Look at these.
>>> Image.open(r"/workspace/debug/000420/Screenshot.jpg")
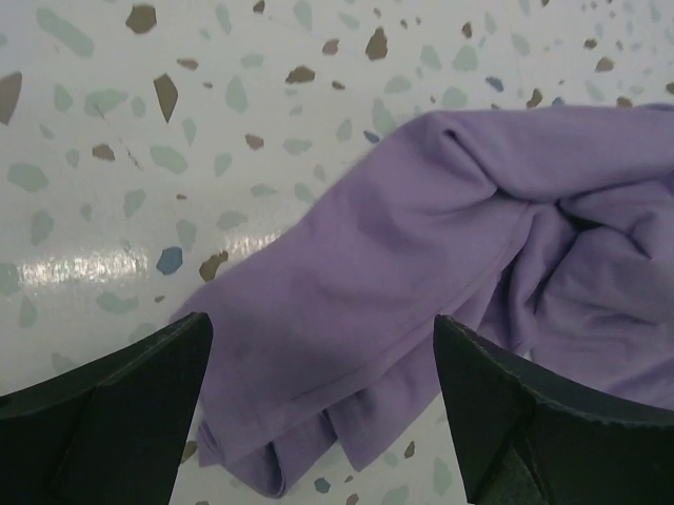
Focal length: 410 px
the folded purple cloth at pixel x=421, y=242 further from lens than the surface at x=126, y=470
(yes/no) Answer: Yes
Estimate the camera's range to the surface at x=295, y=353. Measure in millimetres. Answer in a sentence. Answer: The surface at x=295, y=353 has a depth from the camera of 207 millimetres.
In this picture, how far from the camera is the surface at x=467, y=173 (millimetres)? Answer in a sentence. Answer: In this image, the depth of the surface at x=467, y=173 is roughly 233 millimetres.
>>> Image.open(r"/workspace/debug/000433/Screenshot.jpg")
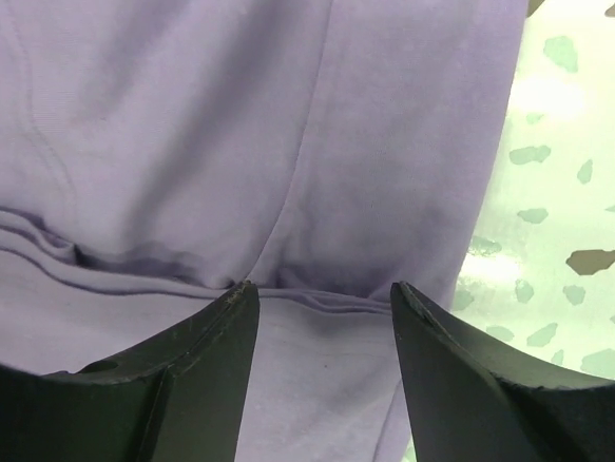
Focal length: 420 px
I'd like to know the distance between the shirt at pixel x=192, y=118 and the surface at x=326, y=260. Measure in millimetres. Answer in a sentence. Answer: distance from the shirt at pixel x=192, y=118 to the surface at x=326, y=260 is roughly 71 millimetres
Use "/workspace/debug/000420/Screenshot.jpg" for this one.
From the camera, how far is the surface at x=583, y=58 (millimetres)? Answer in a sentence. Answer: The surface at x=583, y=58 has a depth from the camera of 320 millimetres.
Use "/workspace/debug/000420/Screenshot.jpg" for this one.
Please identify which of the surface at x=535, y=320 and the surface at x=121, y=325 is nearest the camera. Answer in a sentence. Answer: Of the surface at x=535, y=320 and the surface at x=121, y=325, nearest the camera position is the surface at x=121, y=325.
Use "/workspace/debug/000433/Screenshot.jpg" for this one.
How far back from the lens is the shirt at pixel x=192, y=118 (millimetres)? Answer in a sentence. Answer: The distance between the lens and the shirt at pixel x=192, y=118 is 146 millimetres.
